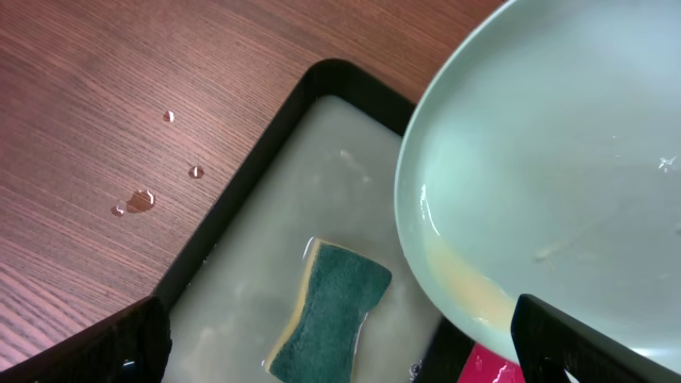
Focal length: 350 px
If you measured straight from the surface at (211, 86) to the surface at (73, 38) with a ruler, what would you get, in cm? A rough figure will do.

Best guess: 11 cm.

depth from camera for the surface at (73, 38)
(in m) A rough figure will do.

Looks like 0.26 m.

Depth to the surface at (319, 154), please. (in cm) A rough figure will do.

27 cm, roughly.

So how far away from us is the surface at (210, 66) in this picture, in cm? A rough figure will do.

The camera is 27 cm from the surface at (210, 66).

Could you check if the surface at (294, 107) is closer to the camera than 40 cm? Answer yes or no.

Yes

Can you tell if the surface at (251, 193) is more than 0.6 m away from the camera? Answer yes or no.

No

